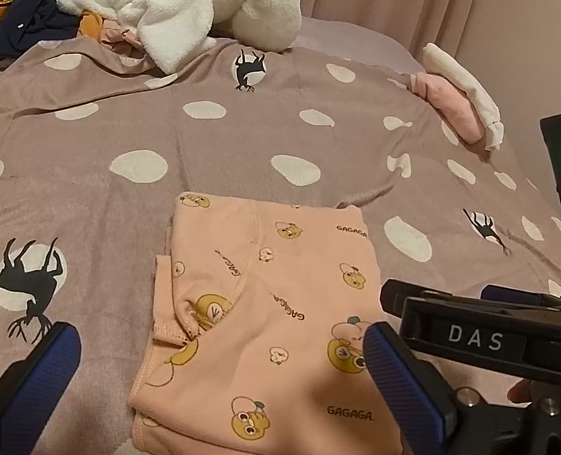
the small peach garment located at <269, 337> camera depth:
19.1 cm
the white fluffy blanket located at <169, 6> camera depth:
46.7 cm
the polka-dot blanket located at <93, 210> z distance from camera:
26.0 cm
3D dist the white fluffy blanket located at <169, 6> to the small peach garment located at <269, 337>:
55.3 cm
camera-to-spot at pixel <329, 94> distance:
59.2 cm
